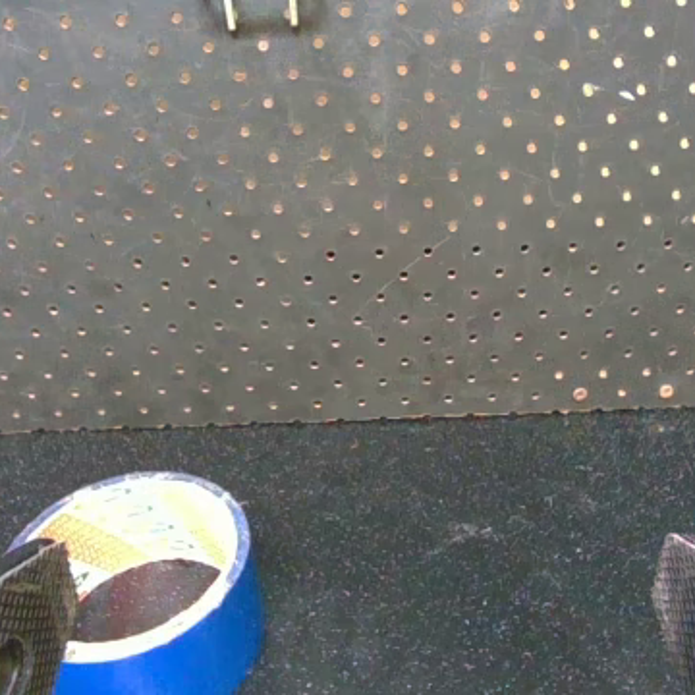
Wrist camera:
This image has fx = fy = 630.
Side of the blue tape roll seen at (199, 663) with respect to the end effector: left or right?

Left.

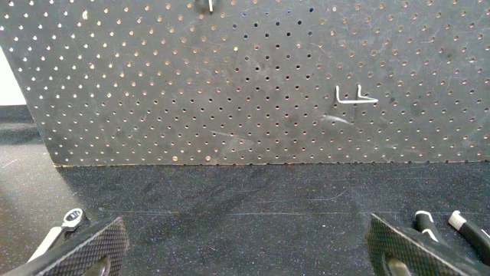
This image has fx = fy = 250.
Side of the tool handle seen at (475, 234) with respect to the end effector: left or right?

Right.

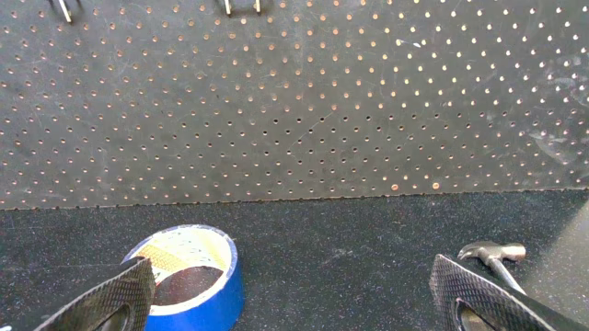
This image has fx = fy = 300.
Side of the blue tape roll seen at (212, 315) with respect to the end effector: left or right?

Left.

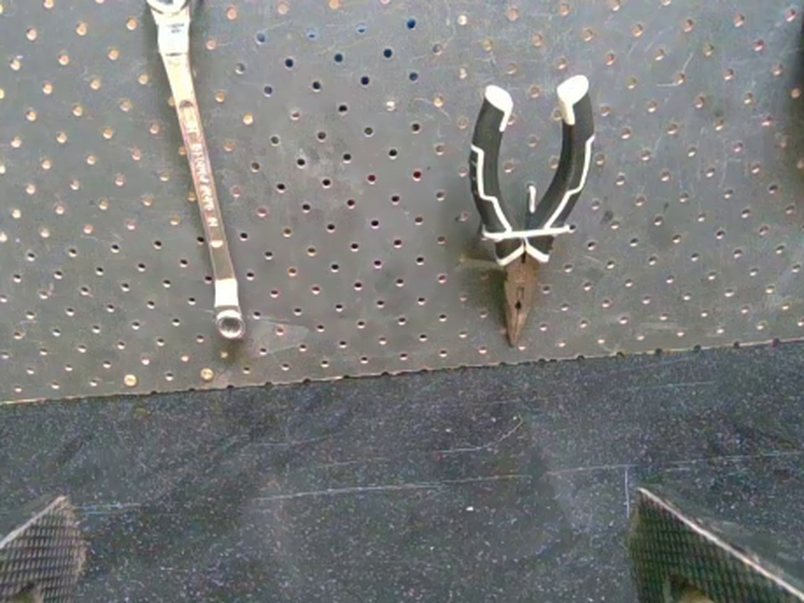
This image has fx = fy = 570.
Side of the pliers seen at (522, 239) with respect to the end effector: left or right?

Right.

